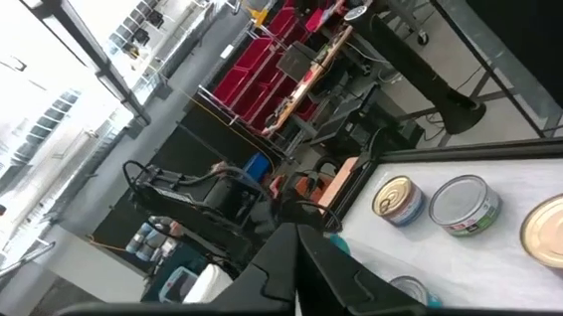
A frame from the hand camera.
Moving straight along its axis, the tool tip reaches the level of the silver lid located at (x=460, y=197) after 0.317 m.
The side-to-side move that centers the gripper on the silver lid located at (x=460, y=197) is 0.259 m right.
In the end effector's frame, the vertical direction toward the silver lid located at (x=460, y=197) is down.
